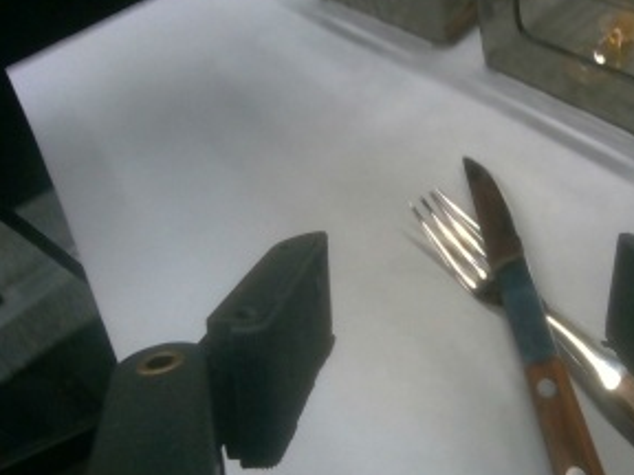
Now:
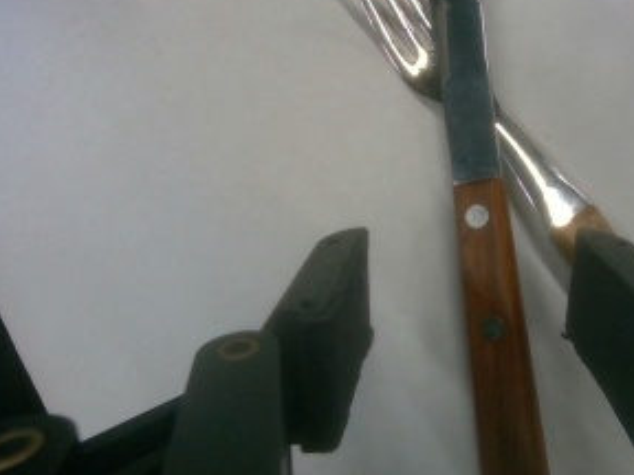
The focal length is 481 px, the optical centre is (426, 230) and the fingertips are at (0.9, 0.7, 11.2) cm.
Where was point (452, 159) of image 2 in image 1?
[519, 347]
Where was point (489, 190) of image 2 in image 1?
[552, 367]
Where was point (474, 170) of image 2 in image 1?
[538, 353]
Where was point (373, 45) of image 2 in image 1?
[446, 273]
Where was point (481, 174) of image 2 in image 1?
[543, 356]
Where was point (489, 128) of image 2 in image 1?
[543, 321]
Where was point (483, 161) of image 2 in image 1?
[543, 346]
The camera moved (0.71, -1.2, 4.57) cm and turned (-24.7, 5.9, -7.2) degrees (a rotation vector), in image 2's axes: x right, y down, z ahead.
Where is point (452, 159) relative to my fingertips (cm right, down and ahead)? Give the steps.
Match in image 1: (519, 347)
Lens distortion: small
Corrected for the turn = (519, 347) rotated by (24.7, -5.9, 7.2) degrees = (465, 144)
Parallax in y = 144 - 159 = -15 px
Pixels from centre = 144 - 230 = -86 px
Depth = (focal length * move down - pixels from centre * move ahead) / parallax = (481 * (-1.2) - (-86) * 4.57) / (-15) = (-577.2 - (-393.02)) / (-15) = -184.18 / (-15) = 12.3 cm
Right of the camera = (x - centre x) * depth / focal length = (452 - 426) * 12.3 / 481 = 0.7 cm
Down from the camera = (y - centre y) * depth / focal length = (159 - 230) * 12.3 / 481 = -1.8 cm
From the fingertips = (right, down, depth) - fingertips = (0.7, -1.8, 12.3) - (0.9, 0.7, 11.2) = (-0.2, -2.5, 1.1) cm
Between the fingers? no
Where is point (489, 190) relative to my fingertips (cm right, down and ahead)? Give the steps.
Match in image 1: (552, 367)
Lens distortion: small
Corrected for the turn = (552, 367) rotated by (24.7, -5.9, 7.2) degrees = (492, 166)
Parallax in y = 166 - 190 = -24 px
Pixels from centre = 166 - 230 = -64 px
Depth = (focal length * move down - pixels from centre * move ahead) / parallax = (481 * (-1.2) - (-64) * 4.57) / (-24) = (-577.2 - (-292.48)) / (-24) = -284.72 / (-24) = 11.9 cm
Right of the camera = (x - centre x) * depth / focal length = (489 - 426) * 11.9 / 481 = 1.6 cm
Down from the camera = (y - centre y) * depth / focal length = (190 - 230) * 11.9 / 481 = -1.0 cm
From the fingertips = (right, down, depth) - fingertips = (1.6, -1.0, 11.9) - (0.9, 0.7, 11.2) = (0.7, -1.7, 0.7) cm
Between the fingers? maybe
